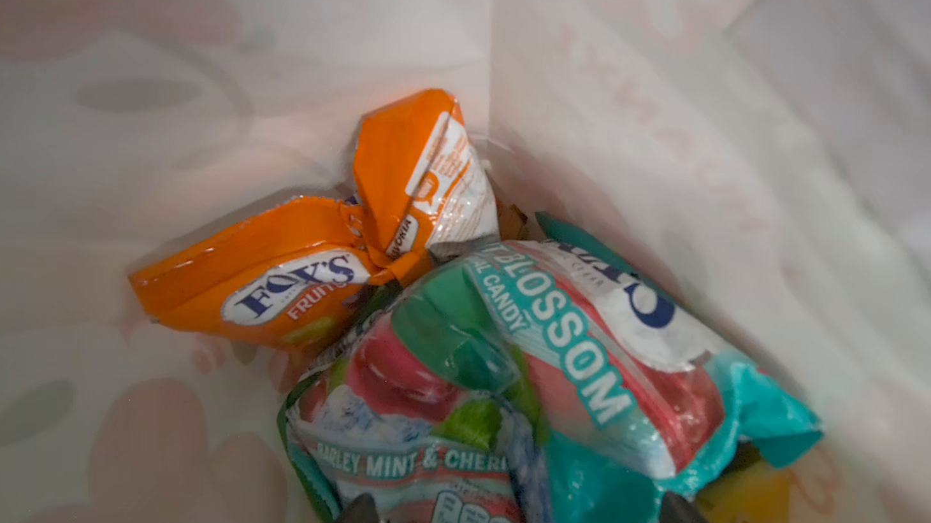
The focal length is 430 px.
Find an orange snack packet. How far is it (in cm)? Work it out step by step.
Position in the image: (268, 285)
Opposite edges: (190, 330), (472, 149)
Apparent size = √((472 − 190)² + (330 − 149)²) = 335 px
True size ≈ 9.6 cm
Depth = focal length × true size / apparent size = 430 × 9.6 / 335 = 12.3 cm
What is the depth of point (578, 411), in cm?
10.9
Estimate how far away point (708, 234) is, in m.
0.090
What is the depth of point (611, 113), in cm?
8.6
